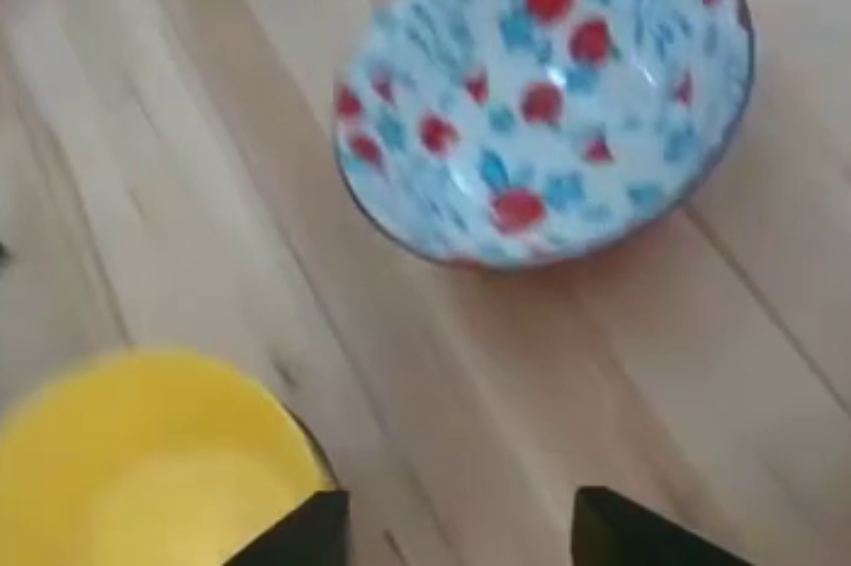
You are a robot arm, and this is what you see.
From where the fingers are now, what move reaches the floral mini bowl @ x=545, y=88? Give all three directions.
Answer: 0.041 metres to the right / 0.061 metres up / 0.195 metres forward.
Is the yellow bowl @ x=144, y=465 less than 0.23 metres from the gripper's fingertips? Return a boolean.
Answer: True
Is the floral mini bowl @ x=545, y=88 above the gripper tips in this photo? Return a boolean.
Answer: True.
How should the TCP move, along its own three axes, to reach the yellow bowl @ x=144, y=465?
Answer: 0.093 metres to the left / 0.055 metres down / 0.137 metres forward.
